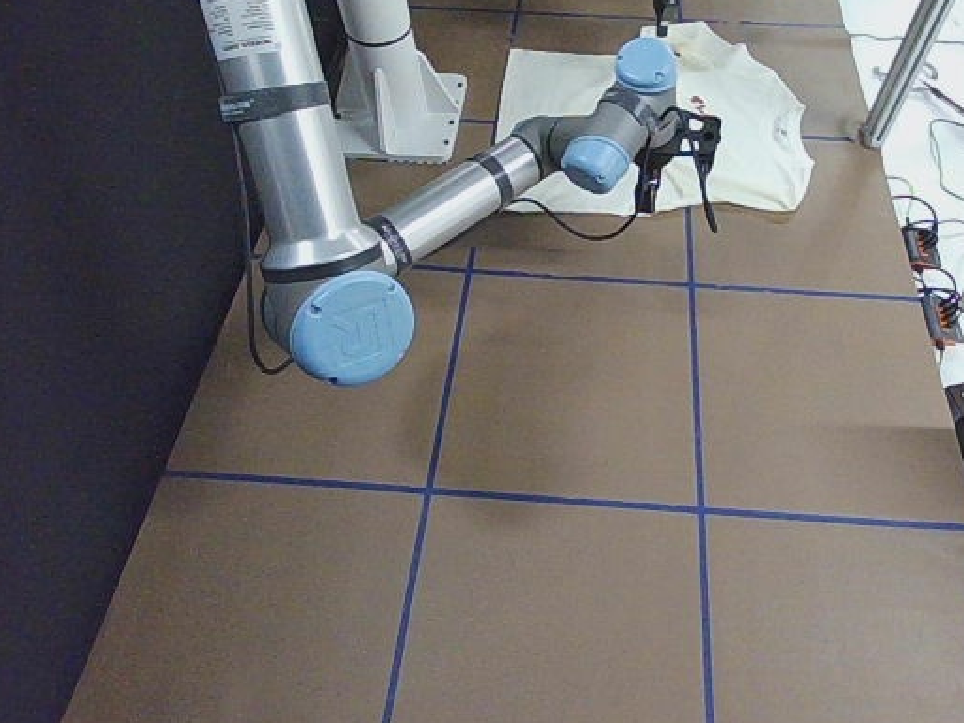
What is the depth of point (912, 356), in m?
1.151
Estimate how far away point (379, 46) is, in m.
1.273
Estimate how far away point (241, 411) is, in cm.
109.0
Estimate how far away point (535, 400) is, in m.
1.106
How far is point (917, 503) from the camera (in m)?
1.009
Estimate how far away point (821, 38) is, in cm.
164.5
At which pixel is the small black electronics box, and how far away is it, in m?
(919, 241), 1.380 m
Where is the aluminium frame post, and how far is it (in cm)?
(936, 10), 117.4 cm
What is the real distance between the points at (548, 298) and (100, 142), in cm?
68.6
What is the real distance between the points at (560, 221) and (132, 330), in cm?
71.5
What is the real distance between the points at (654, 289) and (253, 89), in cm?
78.5
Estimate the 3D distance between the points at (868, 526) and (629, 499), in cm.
34.1
